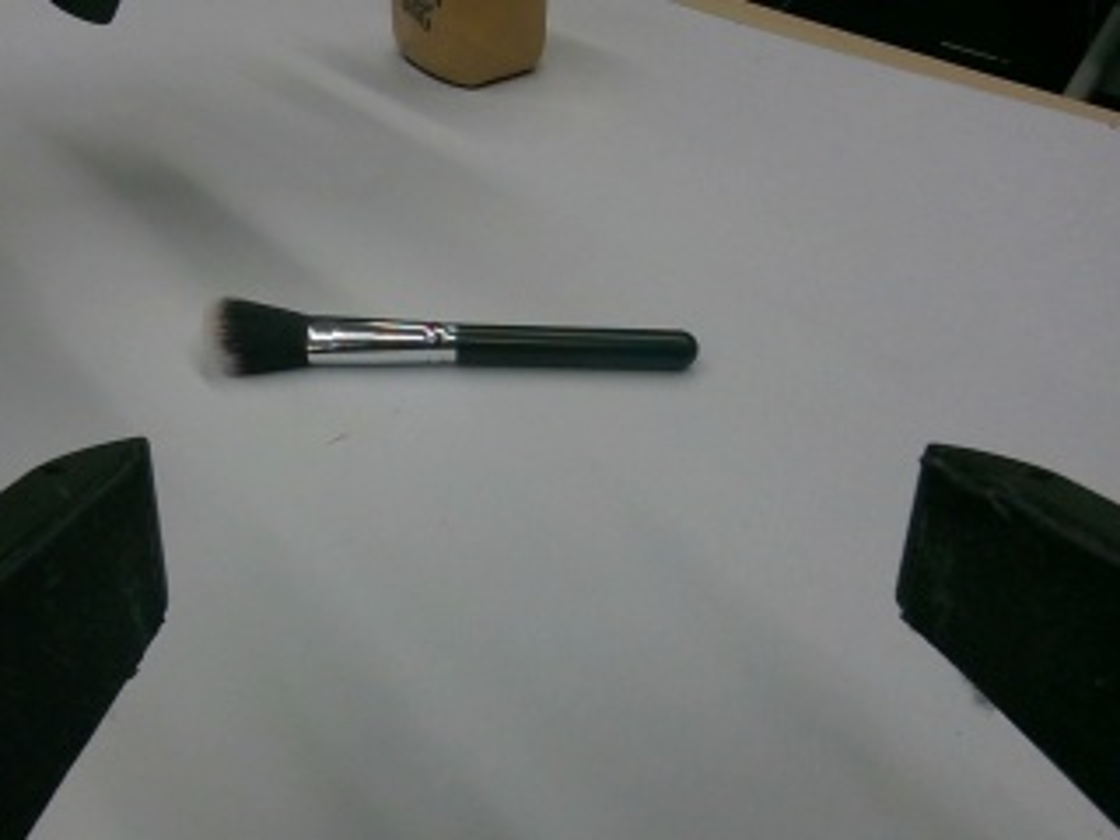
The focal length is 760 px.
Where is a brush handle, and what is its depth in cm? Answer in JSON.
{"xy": [603, 348], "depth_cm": 23.3}
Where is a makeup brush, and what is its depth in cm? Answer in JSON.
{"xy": [271, 341], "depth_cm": 23.1}
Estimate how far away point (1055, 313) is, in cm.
25.9
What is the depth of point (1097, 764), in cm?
6.7
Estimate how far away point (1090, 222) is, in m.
0.30
